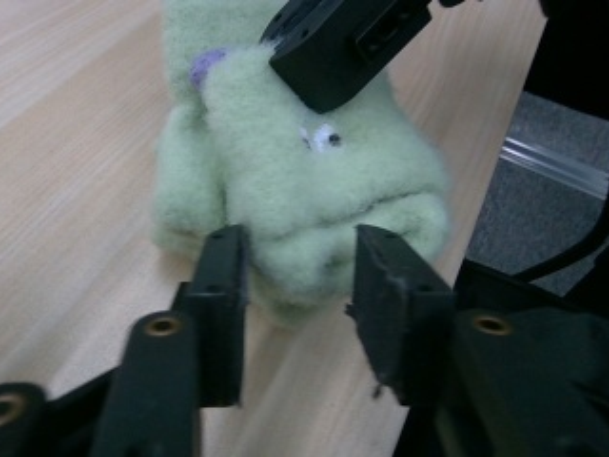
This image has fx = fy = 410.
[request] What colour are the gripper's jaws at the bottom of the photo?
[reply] The gripper's jaws are black.
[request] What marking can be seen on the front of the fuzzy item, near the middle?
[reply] There is a small white and dark mark that looks like a stitched eye.
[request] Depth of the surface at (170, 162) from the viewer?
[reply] The distance from the camera to the surface at (170, 162) is 4.9 inches.
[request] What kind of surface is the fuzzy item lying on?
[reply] A light wood-grain tabletop
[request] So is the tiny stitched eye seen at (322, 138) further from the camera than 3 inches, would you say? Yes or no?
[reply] yes
